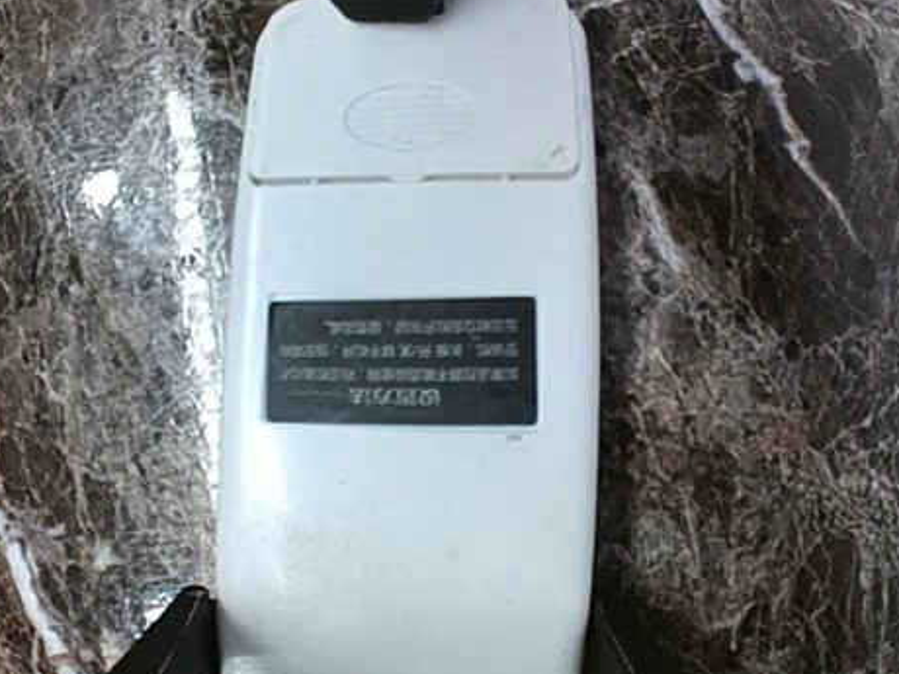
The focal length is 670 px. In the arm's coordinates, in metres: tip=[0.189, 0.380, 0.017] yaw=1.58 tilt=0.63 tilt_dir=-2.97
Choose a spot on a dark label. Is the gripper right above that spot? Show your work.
Dark label: pixel (348, 360)
Going straight down, the gripper lands at: (396, 623)
Gap right in the picture ≈ -0.005 m
Gap up in the picture ≈ 0.040 m
Picture right, in the arm's axes = (cos(yaw), sin(yaw)) = (cos(1.58), sin(1.58)) = (-0.009, 1.000)
Picture up, in the arm's axes = (-sin(yaw), cos(yaw)) = (-1.000, -0.009)
Move = gap right · picture right + gap up · picture up = -0.005 · (-0.009, 1.000) + 0.040 · (-1.000, -0.009) = (-0.040, -0.005) m
New position = tip + move = (0.189, 0.380) + (-0.040, -0.005) = (0.149, 0.375) m
Length of the move = √((-0.040)² + (-0.005)²) = 0.040 m
Lined up (within 0.02 m)? 0.040 ≥ 0.02, so no
